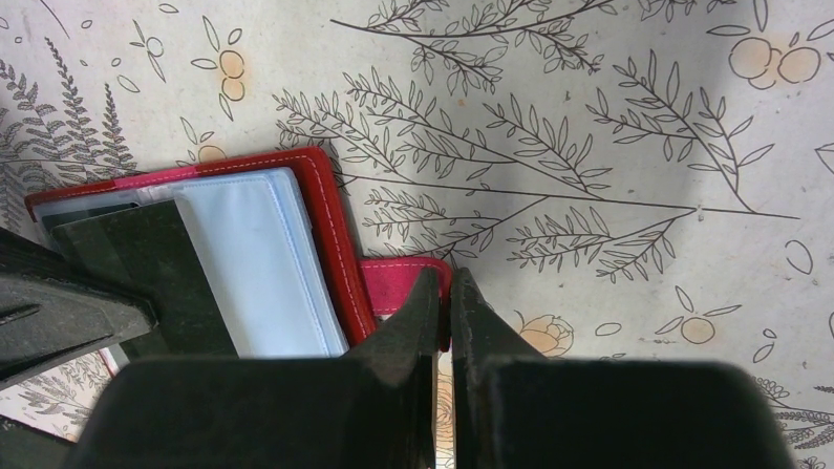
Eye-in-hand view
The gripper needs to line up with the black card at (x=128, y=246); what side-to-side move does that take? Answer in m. That's 0.126 m to the left.
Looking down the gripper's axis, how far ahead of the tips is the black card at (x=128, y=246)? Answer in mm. Around 25 mm to go.
